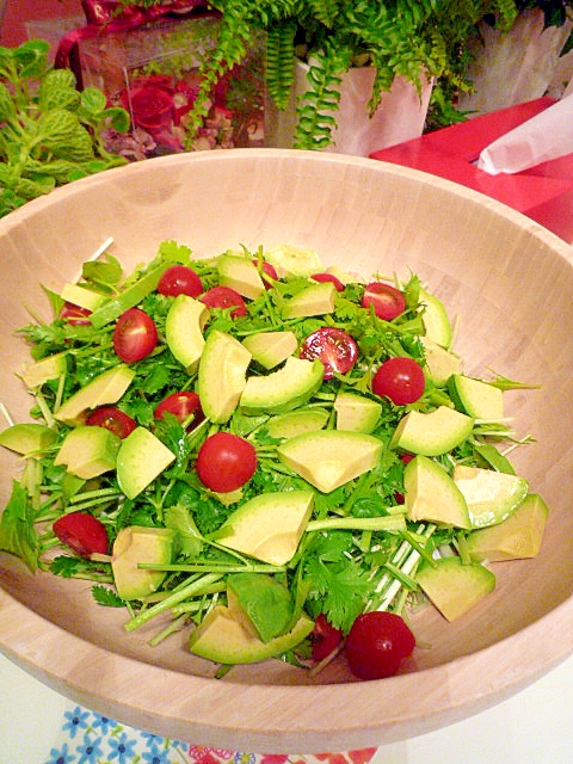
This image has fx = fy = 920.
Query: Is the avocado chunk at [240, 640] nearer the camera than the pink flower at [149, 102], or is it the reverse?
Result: The avocado chunk.
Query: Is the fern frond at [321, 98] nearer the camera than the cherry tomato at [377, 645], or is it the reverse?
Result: The cherry tomato.
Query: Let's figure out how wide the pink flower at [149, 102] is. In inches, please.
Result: 1.6 inches.
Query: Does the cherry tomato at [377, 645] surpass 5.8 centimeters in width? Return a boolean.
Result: False
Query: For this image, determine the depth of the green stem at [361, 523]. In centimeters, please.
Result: 43.1 centimeters.
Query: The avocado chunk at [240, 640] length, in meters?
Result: 0.052 meters.
